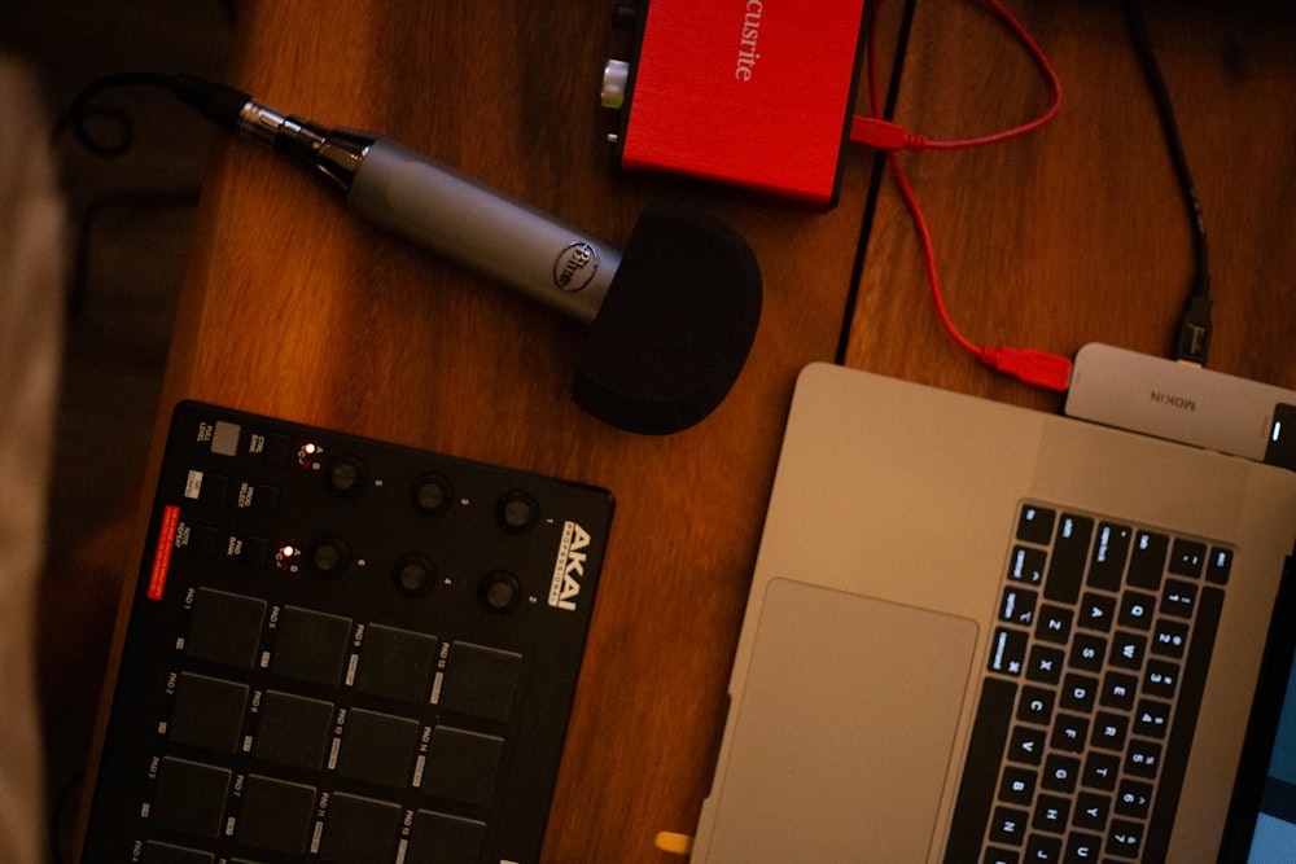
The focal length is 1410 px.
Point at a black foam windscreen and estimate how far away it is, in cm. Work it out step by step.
Location: (671, 324)
Opposite edges: (625, 428), (718, 220)
Apparent span = sqrt((718 - 625)^2 + (428 - 220)^2) = 228 px
Actual span: about 10.0 cm
Depth = focal length * actual span / apparent span = 1410 * 10.0 / 228 = 61.8 cm
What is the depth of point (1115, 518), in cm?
65.8
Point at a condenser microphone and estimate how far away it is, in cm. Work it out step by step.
Location: (550, 262)
Opposite edges: (176, 80), (741, 360)
Apparent span = sqrt((741 - 176)^2 + (360 - 80)^2) = 631 px
Actual span: about 28.0 cm
Depth = focal length * actual span / apparent span = 1410 * 28.0 / 631 = 62.6 cm
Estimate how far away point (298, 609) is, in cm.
63.1
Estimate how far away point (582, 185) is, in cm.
66.8
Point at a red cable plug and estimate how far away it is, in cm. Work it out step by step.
Location: (1030, 365)
Opposite edges: (977, 352), (1069, 376)
Apparent span = sqrt((1069 - 977)^2 + (376 - 352)^2) = 95 px
Actual span: about 4.5 cm
Depth = focal length * actual span / apparent span = 1410 * 4.5 / 95 = 66.8 cm
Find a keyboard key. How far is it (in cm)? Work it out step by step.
Location: (1068, 558)
Opposite edges: (1059, 601), (1078, 516)
Apparent span = sqrt((1078 - 1059)^2 + (601 - 516)^2) = 87 px
Actual span: about 4.1 cm
Depth = focal length * actual span / apparent span = 1410 * 4.1 / 87 = 66.4 cm
